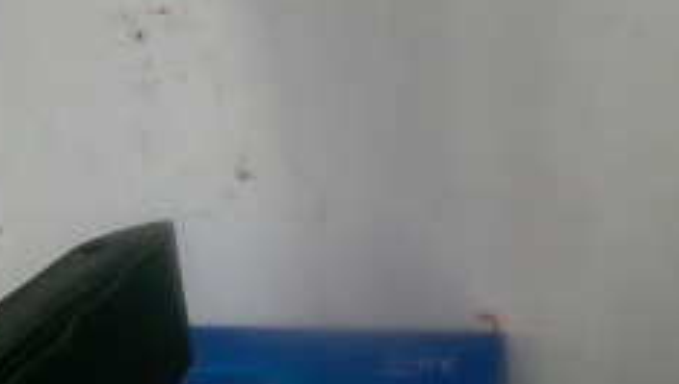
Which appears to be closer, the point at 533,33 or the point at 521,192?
the point at 533,33

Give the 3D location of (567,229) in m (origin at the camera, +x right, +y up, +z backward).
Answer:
(0.102, -0.017, -0.269)

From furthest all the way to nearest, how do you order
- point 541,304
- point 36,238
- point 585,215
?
1. point 36,238
2. point 541,304
3. point 585,215

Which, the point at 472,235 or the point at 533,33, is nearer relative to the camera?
the point at 533,33

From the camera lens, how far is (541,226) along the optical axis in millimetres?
272

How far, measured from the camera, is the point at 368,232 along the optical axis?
300 mm

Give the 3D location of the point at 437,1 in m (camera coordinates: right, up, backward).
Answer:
(0.041, 0.077, -0.255)

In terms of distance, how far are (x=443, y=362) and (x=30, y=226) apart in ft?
0.767

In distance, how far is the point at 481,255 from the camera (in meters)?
0.286

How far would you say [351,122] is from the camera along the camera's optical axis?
284 millimetres

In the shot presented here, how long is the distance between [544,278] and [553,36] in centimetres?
10.9

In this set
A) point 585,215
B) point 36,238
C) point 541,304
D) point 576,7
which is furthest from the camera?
point 36,238

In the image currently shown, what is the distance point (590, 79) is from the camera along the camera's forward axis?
9.67 inches

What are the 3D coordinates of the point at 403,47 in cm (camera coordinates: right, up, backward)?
(2.8, 6.1, -26.6)

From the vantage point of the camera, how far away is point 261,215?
0.315m

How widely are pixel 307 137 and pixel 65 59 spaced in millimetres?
122

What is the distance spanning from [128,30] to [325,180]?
111 millimetres

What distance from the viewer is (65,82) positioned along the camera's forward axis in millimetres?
323

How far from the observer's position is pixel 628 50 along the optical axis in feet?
0.780

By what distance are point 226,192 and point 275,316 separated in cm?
7.0

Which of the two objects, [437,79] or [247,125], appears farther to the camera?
[247,125]

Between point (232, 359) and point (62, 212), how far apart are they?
0.123 metres

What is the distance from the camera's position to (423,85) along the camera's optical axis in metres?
0.268
